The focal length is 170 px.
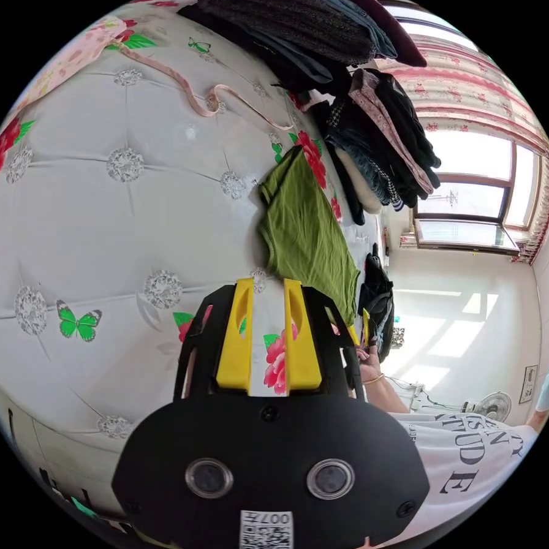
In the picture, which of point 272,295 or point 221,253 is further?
point 272,295

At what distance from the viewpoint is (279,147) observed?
29.1cm

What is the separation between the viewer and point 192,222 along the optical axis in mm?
176

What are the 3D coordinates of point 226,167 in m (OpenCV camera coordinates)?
(-0.065, -0.146, 0.204)

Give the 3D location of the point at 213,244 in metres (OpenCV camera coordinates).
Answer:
(-0.074, -0.036, 0.199)

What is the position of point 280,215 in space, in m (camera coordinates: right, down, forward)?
(0.010, -0.100, 0.282)

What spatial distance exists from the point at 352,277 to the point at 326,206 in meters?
0.32

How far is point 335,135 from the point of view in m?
0.41

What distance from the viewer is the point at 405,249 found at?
2.34m

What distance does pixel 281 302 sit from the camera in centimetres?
30.3

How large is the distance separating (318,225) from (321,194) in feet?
0.34

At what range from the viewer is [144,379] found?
12.4cm

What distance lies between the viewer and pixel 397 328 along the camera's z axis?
6.232ft

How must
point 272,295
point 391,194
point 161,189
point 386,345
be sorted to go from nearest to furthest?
point 161,189
point 272,295
point 391,194
point 386,345

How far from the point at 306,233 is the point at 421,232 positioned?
2.64 metres

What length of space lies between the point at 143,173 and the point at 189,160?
0.193 ft

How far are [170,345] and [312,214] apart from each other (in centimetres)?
35.9

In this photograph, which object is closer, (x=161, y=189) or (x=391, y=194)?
(x=161, y=189)

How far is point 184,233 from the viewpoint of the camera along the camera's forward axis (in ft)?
0.56

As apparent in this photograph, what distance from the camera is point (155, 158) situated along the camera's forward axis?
13.2 cm

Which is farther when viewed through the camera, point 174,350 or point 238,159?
point 238,159

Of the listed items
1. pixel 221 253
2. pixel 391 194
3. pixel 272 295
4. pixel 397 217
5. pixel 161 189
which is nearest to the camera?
pixel 161 189

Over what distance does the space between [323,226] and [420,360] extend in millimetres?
2456
